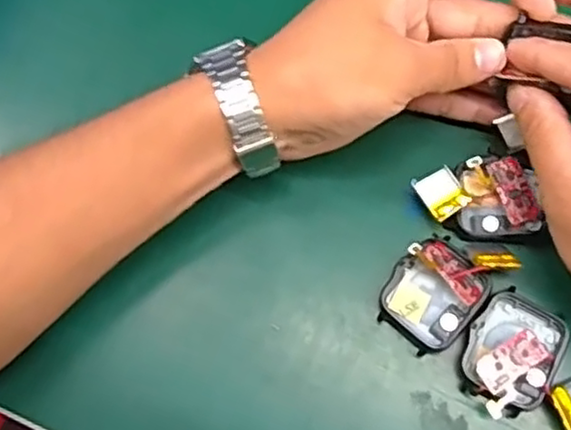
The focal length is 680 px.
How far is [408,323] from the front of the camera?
0.299m

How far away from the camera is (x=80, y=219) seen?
0.901 ft

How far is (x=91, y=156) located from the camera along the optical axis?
0.902 feet

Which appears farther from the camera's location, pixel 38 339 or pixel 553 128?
pixel 38 339

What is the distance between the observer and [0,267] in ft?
0.884

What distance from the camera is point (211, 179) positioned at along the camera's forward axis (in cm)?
29.0

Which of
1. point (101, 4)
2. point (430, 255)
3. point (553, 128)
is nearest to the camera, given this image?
point (553, 128)

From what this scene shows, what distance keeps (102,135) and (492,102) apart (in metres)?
0.174

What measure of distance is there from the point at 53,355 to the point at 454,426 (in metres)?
0.176

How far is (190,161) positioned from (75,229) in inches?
2.05

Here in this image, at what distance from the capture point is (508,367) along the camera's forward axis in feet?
0.931

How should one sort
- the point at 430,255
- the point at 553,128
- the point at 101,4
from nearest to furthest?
1. the point at 553,128
2. the point at 430,255
3. the point at 101,4

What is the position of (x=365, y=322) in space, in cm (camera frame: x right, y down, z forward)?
(3.6, 4.9, 31.1)

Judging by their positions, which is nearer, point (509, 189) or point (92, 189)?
point (92, 189)

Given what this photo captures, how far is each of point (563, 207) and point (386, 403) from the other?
113mm

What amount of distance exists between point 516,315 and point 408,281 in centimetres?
4.9

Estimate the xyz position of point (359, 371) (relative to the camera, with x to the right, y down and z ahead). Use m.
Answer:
(0.033, 0.069, 0.305)

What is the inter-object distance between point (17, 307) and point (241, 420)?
105 millimetres

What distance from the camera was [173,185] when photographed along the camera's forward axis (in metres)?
0.283

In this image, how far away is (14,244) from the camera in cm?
27.0

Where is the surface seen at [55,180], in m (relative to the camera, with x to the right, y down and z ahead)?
(-0.090, -0.014, 0.274)

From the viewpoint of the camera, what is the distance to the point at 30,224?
272 mm

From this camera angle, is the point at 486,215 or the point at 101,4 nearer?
the point at 486,215
